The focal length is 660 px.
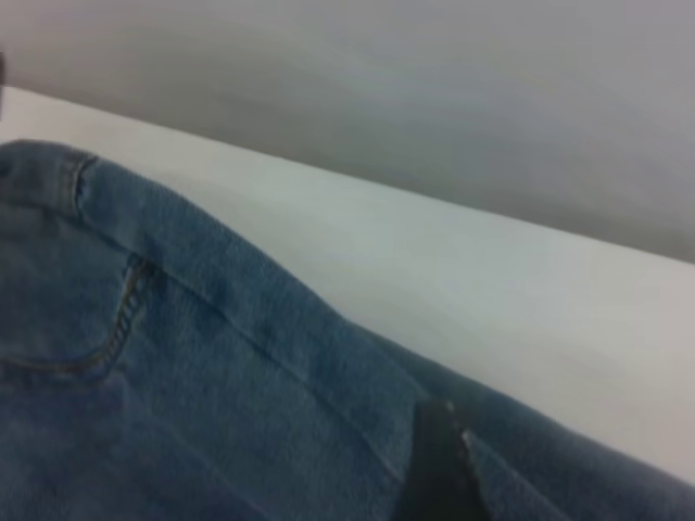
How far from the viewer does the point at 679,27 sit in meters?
0.276

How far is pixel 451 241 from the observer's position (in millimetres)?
289

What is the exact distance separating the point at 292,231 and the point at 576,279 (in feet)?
0.405

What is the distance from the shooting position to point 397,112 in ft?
1.219

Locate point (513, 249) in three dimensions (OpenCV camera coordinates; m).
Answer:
(0.073, -0.007, 0.283)

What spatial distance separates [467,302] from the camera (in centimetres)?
27.0

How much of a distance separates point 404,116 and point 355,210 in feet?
0.307

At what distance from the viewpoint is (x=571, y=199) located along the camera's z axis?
377 millimetres

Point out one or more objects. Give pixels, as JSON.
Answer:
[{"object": "denim", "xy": [217, 357]}]

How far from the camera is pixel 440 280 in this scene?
277mm

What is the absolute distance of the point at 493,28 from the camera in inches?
12.13

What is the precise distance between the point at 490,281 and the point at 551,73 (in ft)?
0.369

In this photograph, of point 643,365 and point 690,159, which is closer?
point 643,365

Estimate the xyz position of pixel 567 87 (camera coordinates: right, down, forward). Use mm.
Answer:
(108, -86, 318)

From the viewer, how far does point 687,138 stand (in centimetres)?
31.7

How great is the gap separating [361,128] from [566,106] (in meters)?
0.120

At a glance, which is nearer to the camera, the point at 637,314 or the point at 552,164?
the point at 637,314

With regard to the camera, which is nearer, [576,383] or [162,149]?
[576,383]
